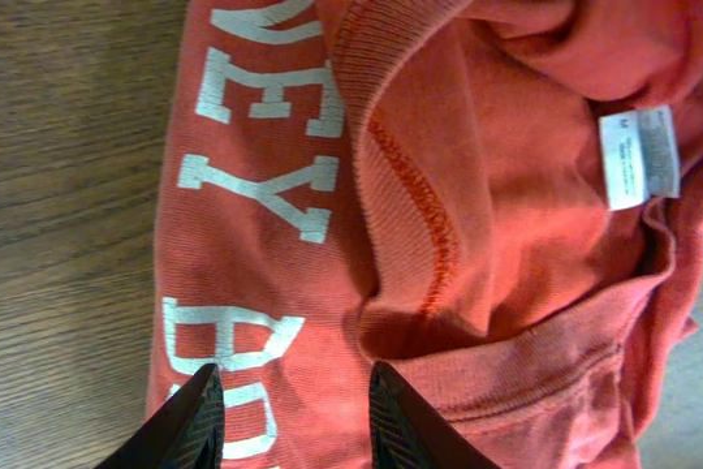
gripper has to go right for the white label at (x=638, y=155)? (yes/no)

Yes.

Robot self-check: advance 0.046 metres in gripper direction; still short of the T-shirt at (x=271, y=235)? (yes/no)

No.

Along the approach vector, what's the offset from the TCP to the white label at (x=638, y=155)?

Approx. 7.5 centimetres.

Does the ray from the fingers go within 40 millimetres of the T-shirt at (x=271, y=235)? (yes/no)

Yes.

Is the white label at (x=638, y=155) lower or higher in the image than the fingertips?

Higher.

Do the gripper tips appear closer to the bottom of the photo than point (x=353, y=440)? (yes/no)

No.

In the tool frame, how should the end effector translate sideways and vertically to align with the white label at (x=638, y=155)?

12.1 centimetres right, then 3.2 centimetres up.

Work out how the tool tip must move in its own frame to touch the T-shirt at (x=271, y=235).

0.6 centimetres left, then 2.4 centimetres up, then 2.7 centimetres forward.

